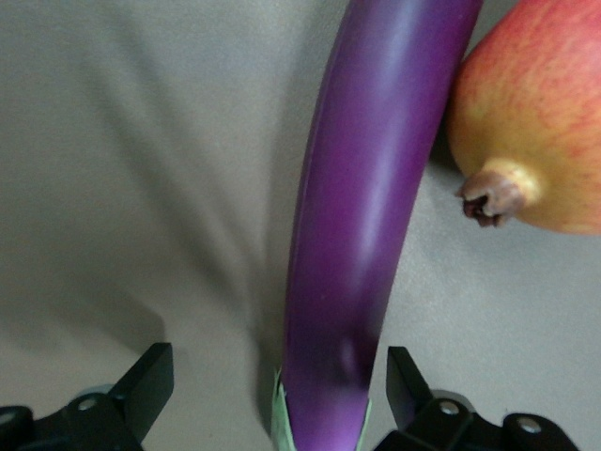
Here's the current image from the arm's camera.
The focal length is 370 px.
Which one's further back, the surface at 507,114 or the surface at 158,119? Answer in a sentence.
In terms of distance to the camera, between the surface at 507,114 and the surface at 158,119 the larger belongs to the surface at 158,119.
Tell me how far into the scene the eggplant at 366,236 sits, measured from the camera. Answer in a sentence.
The range from the camera to the eggplant at 366,236 is 4.2 inches.
What's the 3D distance the red fruit at 535,142 to the surface at 362,227? Reply in plain English.
Straight-line distance, the red fruit at 535,142 to the surface at 362,227: 1.9 inches.
From the camera, how far is the red fruit at 535,142? Answer in a sentence.
The red fruit at 535,142 has a depth from the camera of 3.6 inches.
